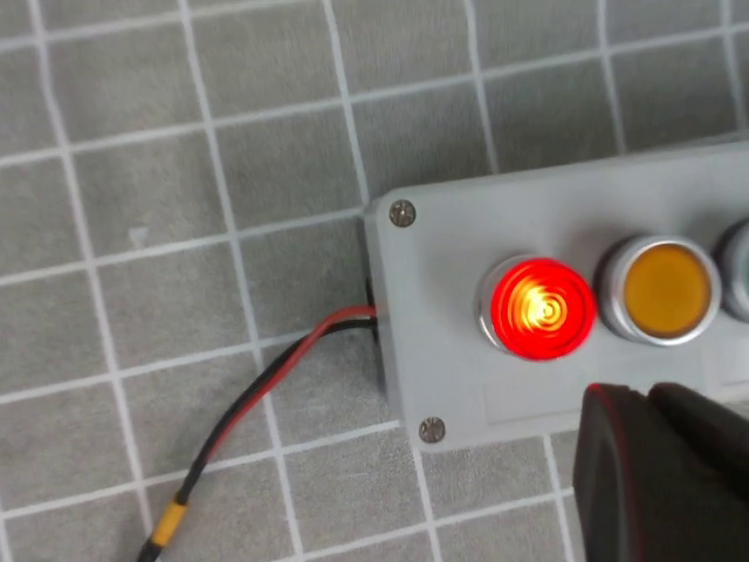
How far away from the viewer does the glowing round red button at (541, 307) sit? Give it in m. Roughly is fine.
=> 0.17 m
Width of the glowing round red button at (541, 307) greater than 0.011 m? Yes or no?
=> yes
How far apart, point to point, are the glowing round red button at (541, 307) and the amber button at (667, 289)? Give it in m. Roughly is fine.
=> 0.03 m
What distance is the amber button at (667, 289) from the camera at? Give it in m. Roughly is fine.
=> 0.18 m
